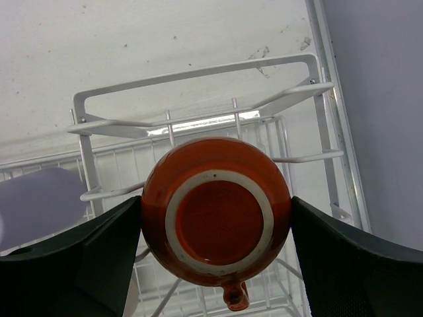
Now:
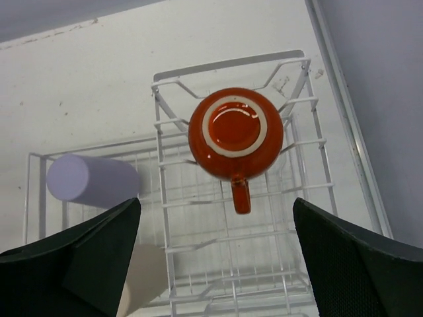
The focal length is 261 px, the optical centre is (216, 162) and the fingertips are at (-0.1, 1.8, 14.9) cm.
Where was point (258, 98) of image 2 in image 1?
[252, 167]
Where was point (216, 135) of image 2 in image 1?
[192, 242]
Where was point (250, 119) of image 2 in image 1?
[245, 208]
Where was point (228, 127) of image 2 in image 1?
[210, 226]
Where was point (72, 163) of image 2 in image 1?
out of view
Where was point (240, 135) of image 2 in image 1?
[232, 237]
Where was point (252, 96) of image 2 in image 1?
[243, 163]
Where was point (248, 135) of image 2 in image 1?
[245, 235]
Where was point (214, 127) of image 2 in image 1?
[187, 230]
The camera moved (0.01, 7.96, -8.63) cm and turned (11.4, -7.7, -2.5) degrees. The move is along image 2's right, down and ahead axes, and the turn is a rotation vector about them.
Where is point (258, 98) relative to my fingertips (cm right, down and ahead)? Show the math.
In image 1: (252, 167)
Lens distortion: small
With the camera's turn undone = (252, 167) rotated by (-11.4, 7.7, 2.5) degrees = (289, 223)
Shift in y = 223 - 98 = 125 px
Pixels from centre = 223 - 162 = 61 px
Depth = (focal length * move down - pixels from centre * move ahead) / shift = (261 * 7.96 - 61 * (-8.63)) / 125 = (2077.56 - (-526.43)) / 125 = 2603.99 / 125 = 20.8 cm
Right of the camera = (x - centre x) * depth / focal length = (258 - 216) * 20.8 / 261 = 3.3 cm
Down from the camera = (y - centre y) * depth / focal length = (98 - 162) * 20.8 / 261 = -5.1 cm
Offset = (right, down, depth) - fingertips = (3.3, -5.1, 20.8) - (-0.1, 1.8, 14.9) = (3.4, -6.9, 5.9) cm
Would the fingertips close on that exact spot? no
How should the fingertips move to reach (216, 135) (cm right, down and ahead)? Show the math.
In image 1: (192, 242)
Lens distortion: small
With the camera's turn undone = (192, 242) rotated by (-11.4, 7.7, 2.5) degrees = (222, 302)
Shift in y = 302 - 135 = 167 px
Pixels from centre = 302 - 162 = 140 px
Depth = (focal length * move down - pixels from centre * move ahead) / shift = (261 * 7.96 - 140 * (-8.63)) / 167 = (2077.56 - (-1208.2)) / 167 = 3285.76 / 167 = 19.7 cm
Right of the camera = (x - centre x) * depth / focal length = (216 - 216) * 19.7 / 261 = 0.0 cm
Down from the camera = (y - centre y) * depth / focal length = (135 - 162) * 19.7 / 261 = -2.0 cm
Offset = (right, down, depth) - fingertips = (0.0, -2.0, 19.7) - (-0.1, 1.8, 14.9) = (0.1, -3.8, 4.8) cm
Would the fingertips close on that exact spot? no
